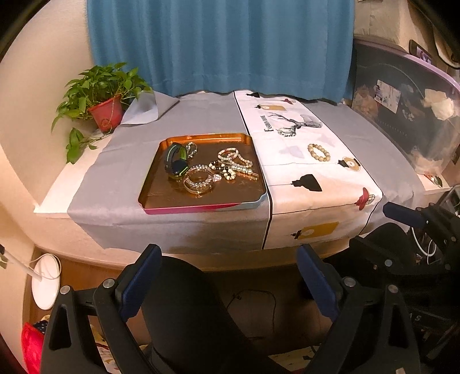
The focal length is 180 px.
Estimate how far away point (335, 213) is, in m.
0.357
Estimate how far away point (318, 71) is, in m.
0.593
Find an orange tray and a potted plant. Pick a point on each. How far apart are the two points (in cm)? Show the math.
Orange tray: pixel (155, 184), depth: about 37.6 cm
Potted plant: pixel (105, 111), depth: about 50.5 cm
Offset across the image: about 43.4 cm
Depth offset = 50.5 - 37.6 = 12.9 cm
Total distance = sqrt(offset across the image^2 + depth offset^2) = sqrt(43.4^2 + 12.9^2) = 45.3 cm
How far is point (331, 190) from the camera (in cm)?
34.6
